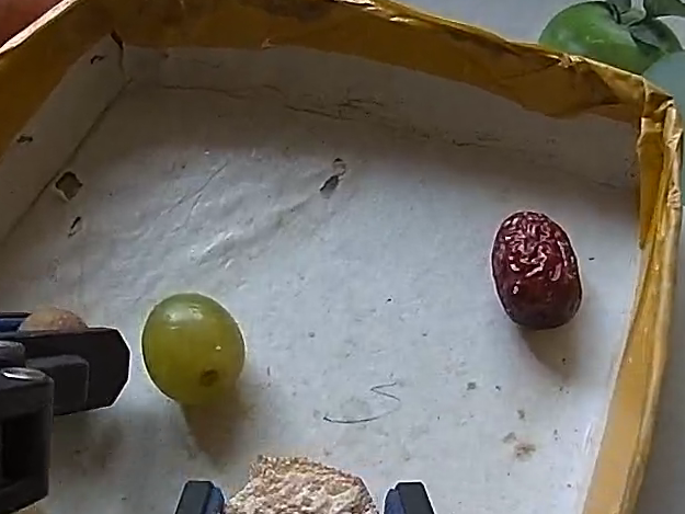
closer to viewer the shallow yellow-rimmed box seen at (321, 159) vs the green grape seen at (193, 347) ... the green grape
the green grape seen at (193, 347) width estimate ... 2.3cm
